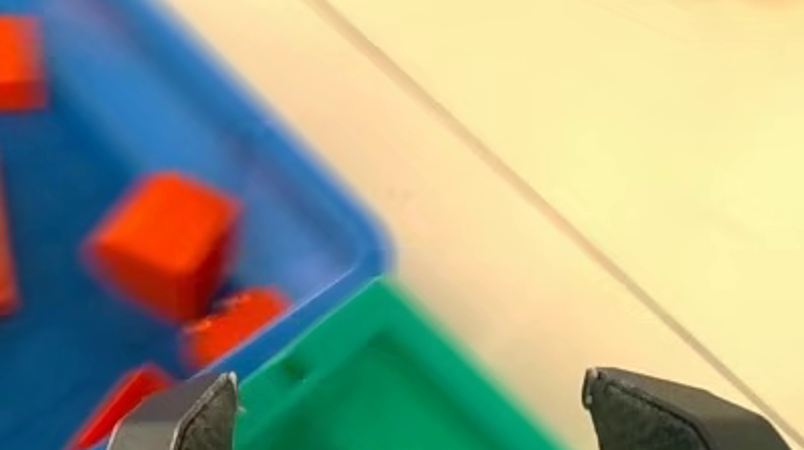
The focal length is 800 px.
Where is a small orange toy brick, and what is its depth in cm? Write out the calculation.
Location: (166, 245)
Opposite edges: (133, 298), (200, 182)
Apparent size = √((200 - 133)² + (298 - 182)²) = 134 px
Physical size ≈ 4.0 cm
Depth = focal length · physical size / apparent size = 800 · 4.0 / 134 = 23.9 cm
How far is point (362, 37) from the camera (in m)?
0.319
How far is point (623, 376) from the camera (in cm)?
9.6
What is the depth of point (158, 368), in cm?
23.5
